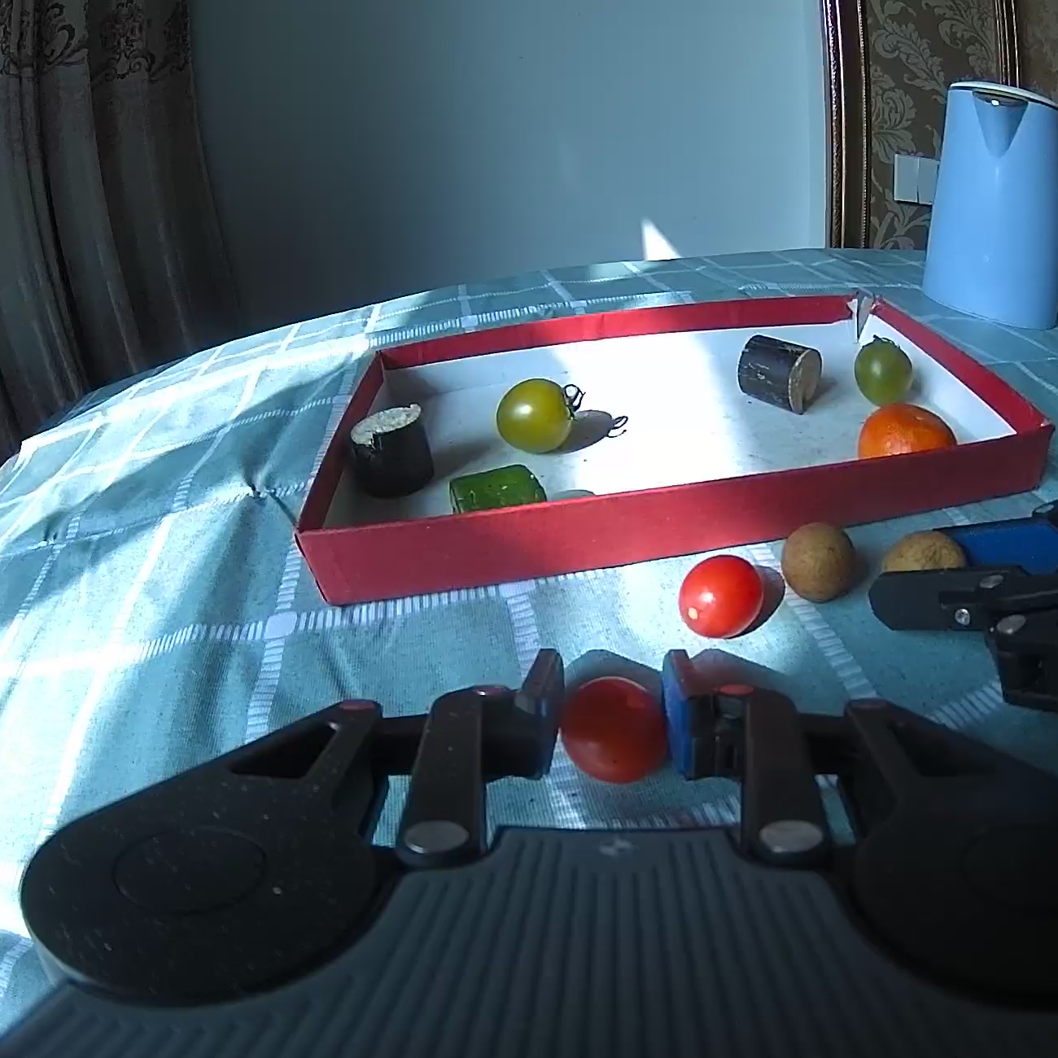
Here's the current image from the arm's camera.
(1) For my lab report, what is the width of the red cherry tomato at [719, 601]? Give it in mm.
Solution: Approximately 26 millimeters
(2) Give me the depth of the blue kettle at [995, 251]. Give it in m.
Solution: Approximately 0.431 meters
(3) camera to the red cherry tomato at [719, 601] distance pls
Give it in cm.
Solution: Approximately 17.5 centimeters
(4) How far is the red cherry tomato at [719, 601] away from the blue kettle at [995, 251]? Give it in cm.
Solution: Approximately 48.1 centimeters
